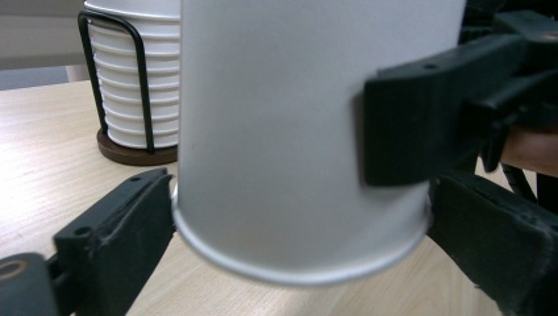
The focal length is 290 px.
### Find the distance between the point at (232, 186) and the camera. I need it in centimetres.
About 6.6 cm.

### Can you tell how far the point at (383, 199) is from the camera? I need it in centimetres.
Its depth is about 6.6 cm.

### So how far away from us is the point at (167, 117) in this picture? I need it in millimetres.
Roughly 266 mm.

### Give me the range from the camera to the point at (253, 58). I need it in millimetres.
Roughly 55 mm.

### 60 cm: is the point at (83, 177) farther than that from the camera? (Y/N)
N

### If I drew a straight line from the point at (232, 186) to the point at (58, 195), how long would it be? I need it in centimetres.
23.0 cm or so.

